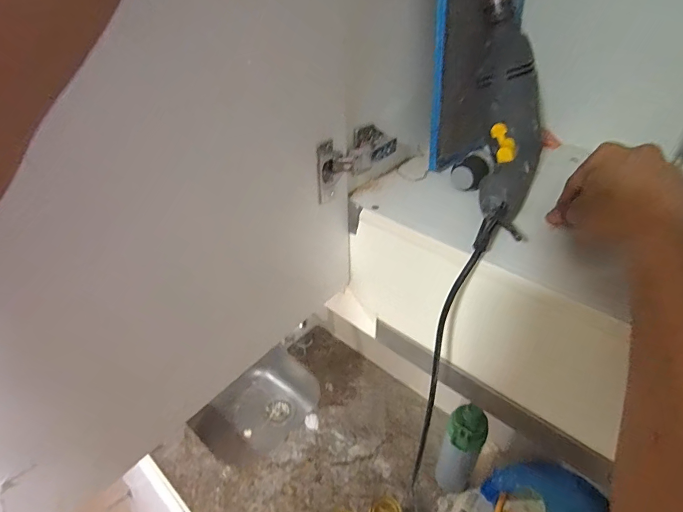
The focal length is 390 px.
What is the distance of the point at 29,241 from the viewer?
0.236m

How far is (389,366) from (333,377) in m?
0.176

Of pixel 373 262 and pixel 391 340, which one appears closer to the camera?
pixel 373 262

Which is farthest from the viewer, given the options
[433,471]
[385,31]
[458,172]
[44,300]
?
[433,471]

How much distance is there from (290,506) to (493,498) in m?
0.462

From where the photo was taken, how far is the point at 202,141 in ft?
1.031

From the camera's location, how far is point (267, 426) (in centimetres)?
133.1

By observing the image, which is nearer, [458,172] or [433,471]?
[458,172]

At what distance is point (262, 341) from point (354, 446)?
0.755 metres

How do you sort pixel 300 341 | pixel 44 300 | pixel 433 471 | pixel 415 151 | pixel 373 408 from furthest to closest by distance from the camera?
1. pixel 300 341
2. pixel 373 408
3. pixel 433 471
4. pixel 415 151
5. pixel 44 300

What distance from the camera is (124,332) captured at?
0.326 meters

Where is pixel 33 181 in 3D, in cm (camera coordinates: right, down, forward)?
(-17.0, -4.1, 21.9)

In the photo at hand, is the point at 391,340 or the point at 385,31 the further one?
the point at 391,340

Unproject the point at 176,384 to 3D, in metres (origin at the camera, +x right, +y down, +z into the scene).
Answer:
(-0.153, 0.118, 0.364)

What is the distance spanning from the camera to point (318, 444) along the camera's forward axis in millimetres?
1044

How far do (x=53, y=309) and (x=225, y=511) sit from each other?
0.859 m

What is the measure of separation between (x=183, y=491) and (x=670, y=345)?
106.6cm

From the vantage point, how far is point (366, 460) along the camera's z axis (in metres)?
1.009

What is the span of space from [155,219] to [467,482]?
96.6 centimetres

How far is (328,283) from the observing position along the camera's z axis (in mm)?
473

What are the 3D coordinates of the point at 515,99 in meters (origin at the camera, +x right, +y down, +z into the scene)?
(0.180, -0.163, 0.411)

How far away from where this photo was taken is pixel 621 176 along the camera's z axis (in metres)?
0.280

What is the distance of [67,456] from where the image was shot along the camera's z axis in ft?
0.979
